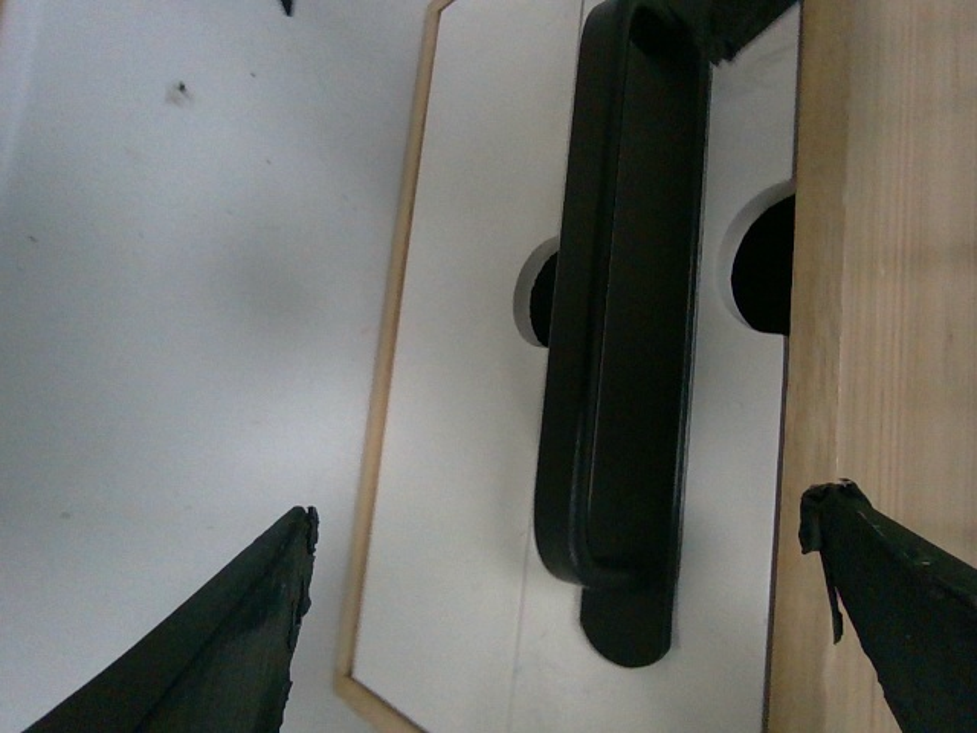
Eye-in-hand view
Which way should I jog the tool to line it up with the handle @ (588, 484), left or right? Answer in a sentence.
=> With respect to the fingers, the handle @ (588, 484) is located on the right.
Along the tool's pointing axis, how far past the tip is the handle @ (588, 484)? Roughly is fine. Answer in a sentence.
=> The approach-axis offset between the TCP and the handle @ (588, 484) is 0.04 m.
